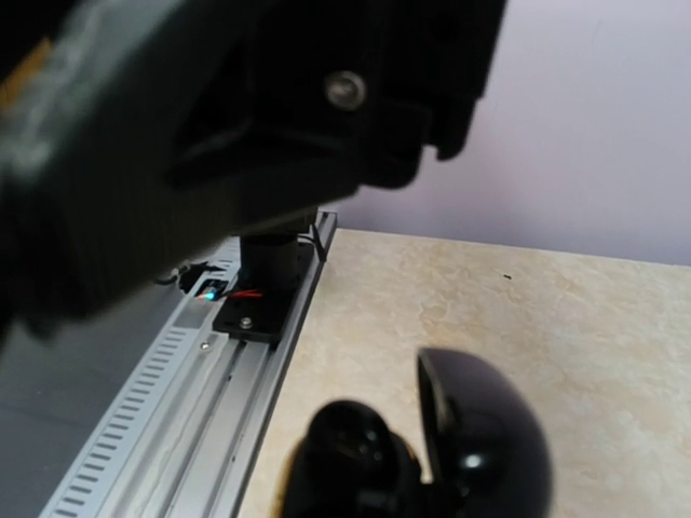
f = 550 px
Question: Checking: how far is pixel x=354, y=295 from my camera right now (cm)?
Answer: It's roughly 60.6 cm from the lens.

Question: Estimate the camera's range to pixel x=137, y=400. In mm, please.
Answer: About 438 mm from the camera.

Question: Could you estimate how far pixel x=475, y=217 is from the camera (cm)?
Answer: Close to 77.4 cm.

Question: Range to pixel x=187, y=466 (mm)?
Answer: About 384 mm from the camera.

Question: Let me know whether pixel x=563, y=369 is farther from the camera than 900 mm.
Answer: no

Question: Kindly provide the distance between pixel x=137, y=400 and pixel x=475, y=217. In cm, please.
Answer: Just about 52.6 cm.

